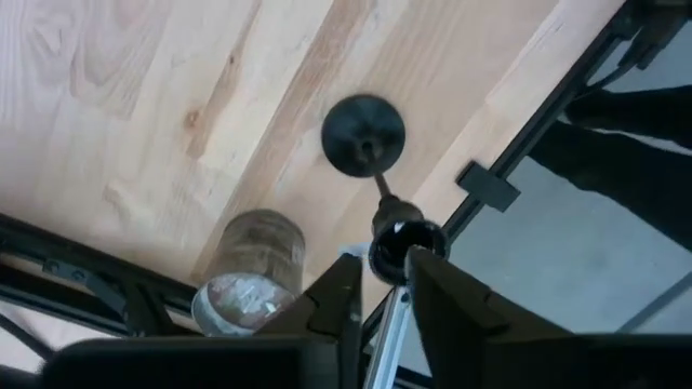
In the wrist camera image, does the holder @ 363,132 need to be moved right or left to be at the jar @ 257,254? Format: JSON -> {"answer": "left"}
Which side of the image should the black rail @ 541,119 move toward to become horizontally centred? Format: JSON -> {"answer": "left"}
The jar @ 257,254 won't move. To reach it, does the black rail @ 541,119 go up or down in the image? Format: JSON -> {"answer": "down"}
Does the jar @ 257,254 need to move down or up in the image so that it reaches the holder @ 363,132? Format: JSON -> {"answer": "up"}
